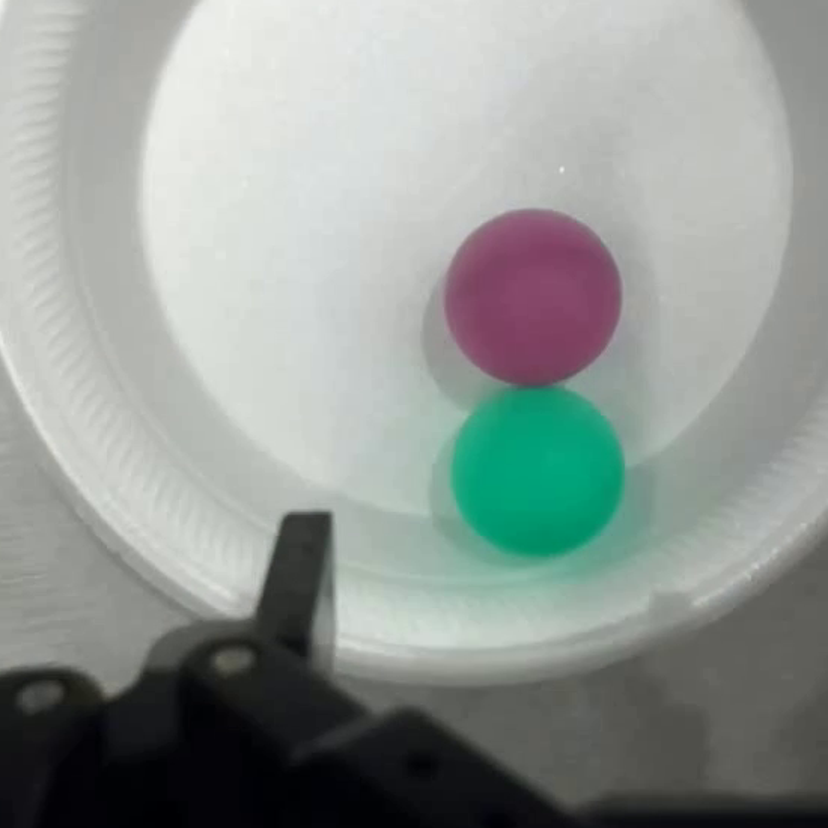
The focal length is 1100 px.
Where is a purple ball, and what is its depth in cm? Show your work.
Location: (532, 300)
Edge pixels: (444, 297), (621, 297)
Size in the image = 621 - 444 = 177 px
Real size ~ 3.7 cm
Distance = focal length * real size / size in the image = 1100 * 3.7 / 177 = 23.0 cm
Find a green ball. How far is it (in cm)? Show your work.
Location: (538, 450)
Edge pixels: (450, 472), (624, 472)
Size in the image = 624 - 450 = 174 px
Real size ~ 3.8 cm
Distance = focal length * real size / size in the image = 1100 * 3.8 / 174 = 24.0 cm
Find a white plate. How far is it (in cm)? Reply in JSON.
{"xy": [324, 59], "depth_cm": 25.6}
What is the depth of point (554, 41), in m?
0.26
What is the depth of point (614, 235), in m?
0.27
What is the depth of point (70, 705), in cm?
10.7
